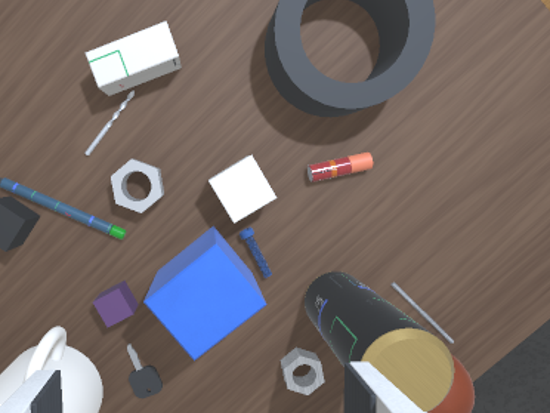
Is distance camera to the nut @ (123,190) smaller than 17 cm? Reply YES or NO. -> NO
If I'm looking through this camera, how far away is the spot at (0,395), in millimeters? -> 244 mm
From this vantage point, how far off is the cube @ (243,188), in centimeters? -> 30.8 cm
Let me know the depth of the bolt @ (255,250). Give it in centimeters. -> 34.4 cm
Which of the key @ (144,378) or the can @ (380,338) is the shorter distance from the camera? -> the can
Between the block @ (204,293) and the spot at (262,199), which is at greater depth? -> the spot at (262,199)
